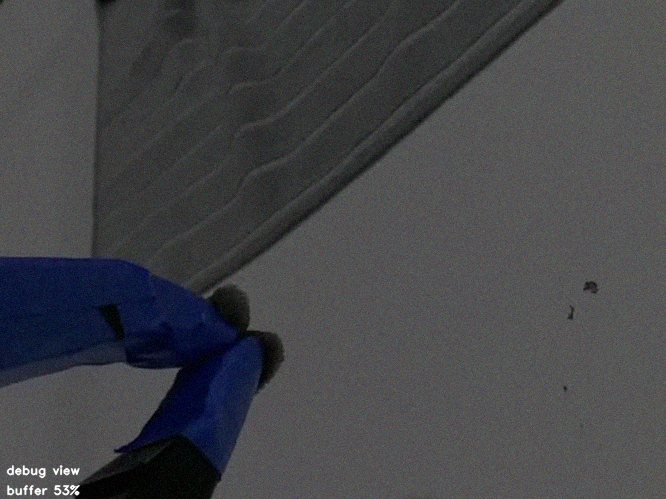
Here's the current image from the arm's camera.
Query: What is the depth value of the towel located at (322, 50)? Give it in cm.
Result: 29.8
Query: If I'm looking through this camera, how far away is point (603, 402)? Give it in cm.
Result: 16.6
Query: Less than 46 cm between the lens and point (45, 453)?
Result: yes
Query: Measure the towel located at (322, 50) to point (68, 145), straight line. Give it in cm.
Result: 20.8
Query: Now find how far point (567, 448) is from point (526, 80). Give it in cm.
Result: 11.1
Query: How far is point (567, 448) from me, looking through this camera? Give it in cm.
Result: 16.7
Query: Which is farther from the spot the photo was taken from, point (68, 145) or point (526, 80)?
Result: point (68, 145)
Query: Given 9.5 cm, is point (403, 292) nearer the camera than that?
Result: no
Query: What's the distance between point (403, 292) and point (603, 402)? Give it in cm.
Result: 6.9
